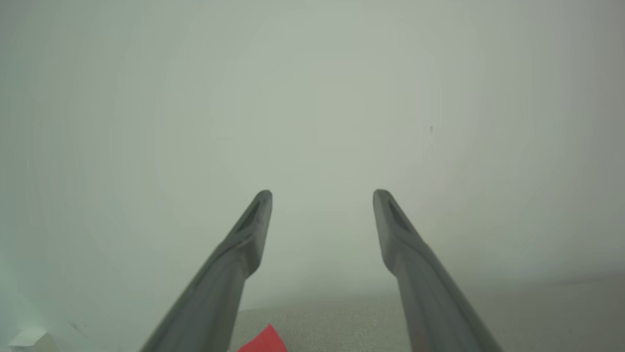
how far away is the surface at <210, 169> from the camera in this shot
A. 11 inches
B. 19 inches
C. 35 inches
B
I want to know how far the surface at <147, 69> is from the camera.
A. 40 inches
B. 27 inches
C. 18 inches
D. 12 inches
C
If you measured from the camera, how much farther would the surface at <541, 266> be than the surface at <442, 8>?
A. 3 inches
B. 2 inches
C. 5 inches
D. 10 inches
A
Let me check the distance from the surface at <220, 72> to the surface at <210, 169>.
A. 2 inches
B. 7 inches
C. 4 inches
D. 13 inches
B
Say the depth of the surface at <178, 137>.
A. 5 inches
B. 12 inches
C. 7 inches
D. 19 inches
D
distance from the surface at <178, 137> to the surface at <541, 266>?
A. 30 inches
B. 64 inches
A
